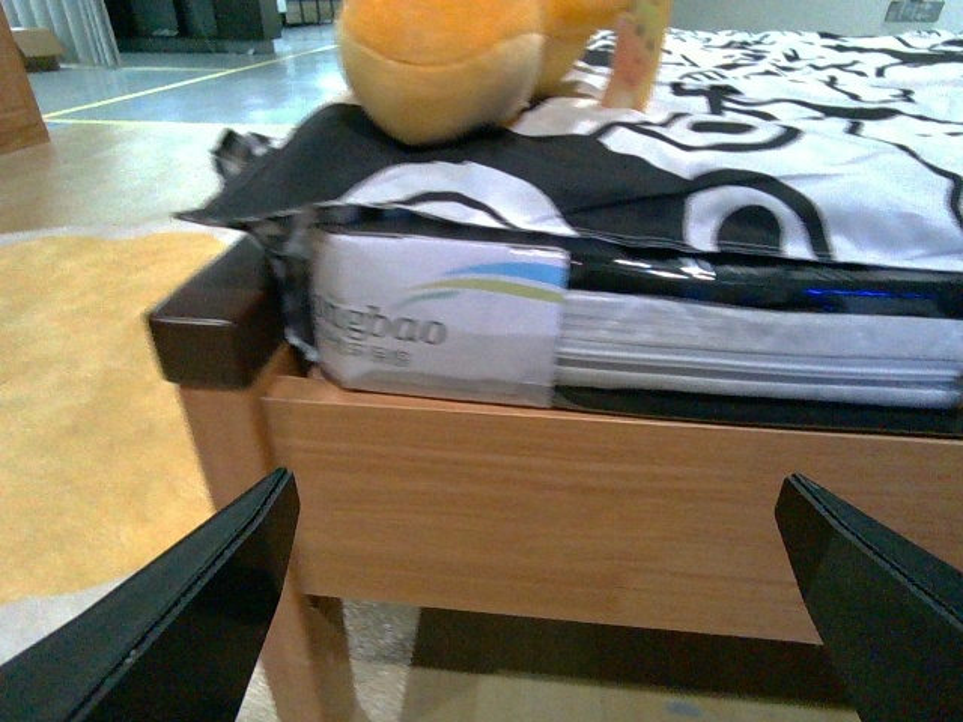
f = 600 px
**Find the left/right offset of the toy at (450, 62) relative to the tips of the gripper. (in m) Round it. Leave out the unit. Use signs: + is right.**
-0.02

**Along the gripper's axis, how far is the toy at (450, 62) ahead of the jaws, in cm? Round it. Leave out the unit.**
21

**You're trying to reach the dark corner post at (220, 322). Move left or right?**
left

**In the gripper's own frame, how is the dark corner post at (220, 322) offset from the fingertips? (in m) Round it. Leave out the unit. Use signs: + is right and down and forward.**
-0.12, 0.04, 0.15

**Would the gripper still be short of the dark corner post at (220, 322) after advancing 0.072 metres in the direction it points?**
yes

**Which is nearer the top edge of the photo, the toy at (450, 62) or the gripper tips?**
the toy at (450, 62)

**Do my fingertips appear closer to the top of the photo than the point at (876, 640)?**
yes

